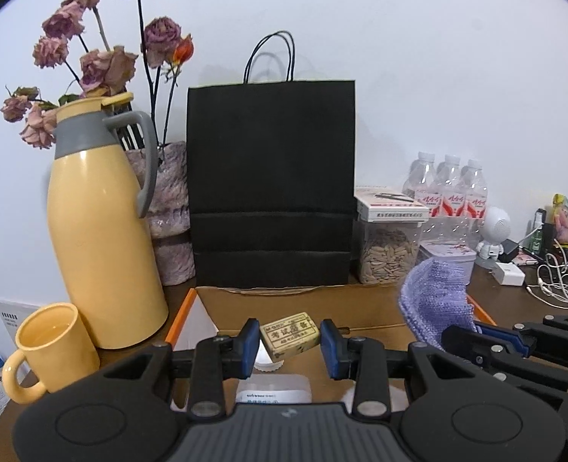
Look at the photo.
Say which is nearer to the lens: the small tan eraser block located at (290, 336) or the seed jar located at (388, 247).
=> the small tan eraser block
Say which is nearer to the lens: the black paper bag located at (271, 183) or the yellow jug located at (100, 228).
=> the yellow jug
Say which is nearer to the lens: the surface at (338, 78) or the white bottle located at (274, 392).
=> the white bottle located at (274, 392)
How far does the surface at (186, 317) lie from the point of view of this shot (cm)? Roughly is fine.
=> 28 cm
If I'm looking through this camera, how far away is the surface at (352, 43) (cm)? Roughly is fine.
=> 44 cm
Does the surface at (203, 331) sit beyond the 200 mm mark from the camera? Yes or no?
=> yes
